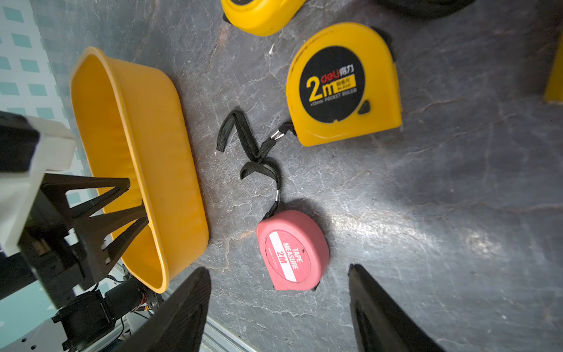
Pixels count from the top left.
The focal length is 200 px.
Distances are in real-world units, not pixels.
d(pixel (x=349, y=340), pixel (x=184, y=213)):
19 cm
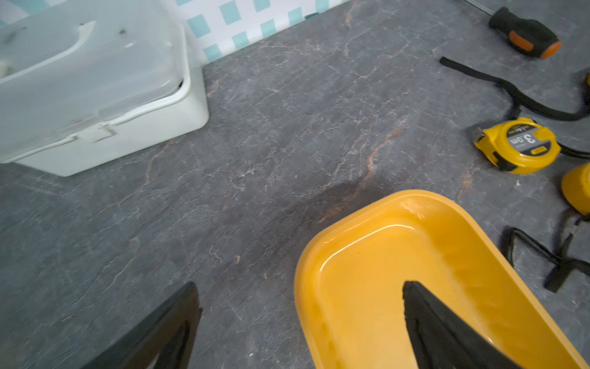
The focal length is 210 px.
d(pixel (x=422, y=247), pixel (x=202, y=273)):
25 cm
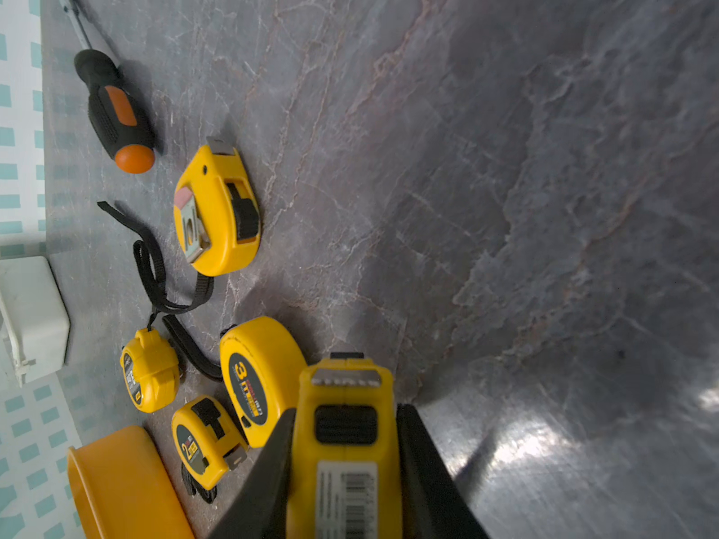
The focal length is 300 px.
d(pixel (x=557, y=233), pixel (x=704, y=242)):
3 cm
